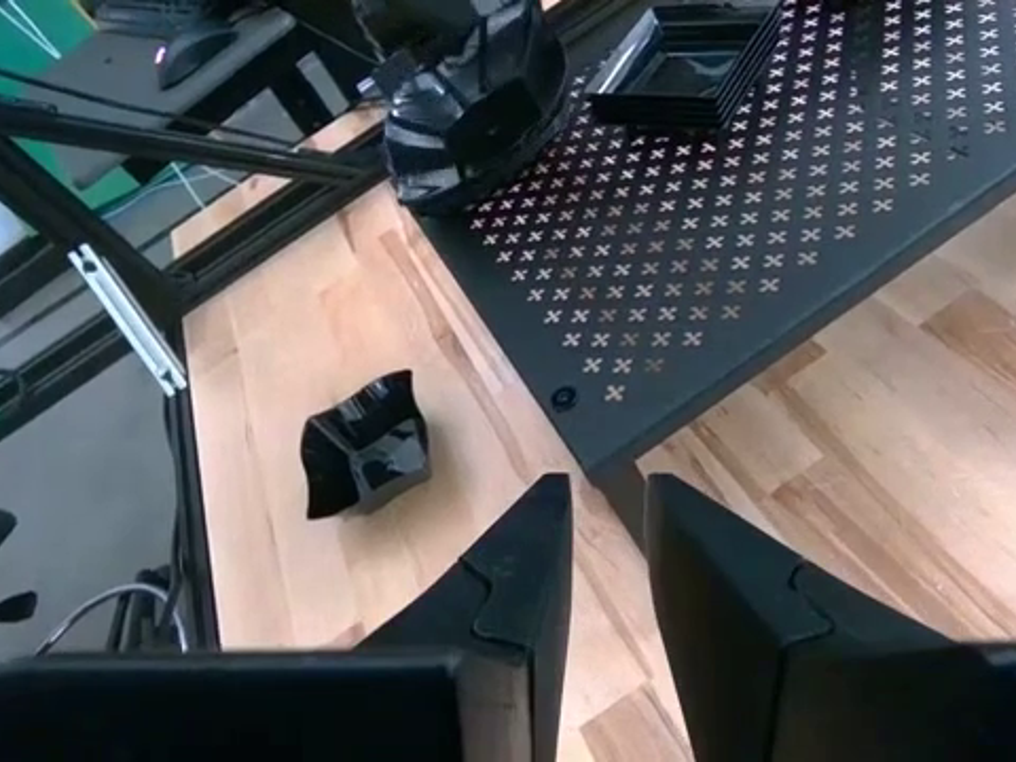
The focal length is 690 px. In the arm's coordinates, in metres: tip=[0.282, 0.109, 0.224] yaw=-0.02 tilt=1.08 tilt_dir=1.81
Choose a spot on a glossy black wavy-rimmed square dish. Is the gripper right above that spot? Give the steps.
Glossy black wavy-rimmed square dish: at (365, 437)
Where the gripper would land: (827, 751)
Offset right in the picture ≈ -0.239 m
Offset up in the picture ≈ 0.195 m
Picture right, in the arm's axes = (cos(yaw), sin(yaw)) = (cos(-0.02), sin(-0.02)) = (1.000, -0.020)
Picture up, in the arm's axes = (-sin(yaw), cos(yaw)) = (0.020, 1.000)
Move = offset right × picture right + offset up × picture up = -0.239 × (1.000, -0.020) + 0.195 × (0.020, 1.000) = (-0.235, 0.200) m
Target = tip + move = (0.282, 0.109) + (-0.235, 0.200) = (0.047, 0.309) m
Length of the move = √((-0.235)² + 0.200²) = 0.309 m
Lined up (within 0.02 m)? 0.309 ≥ 0.02, so no
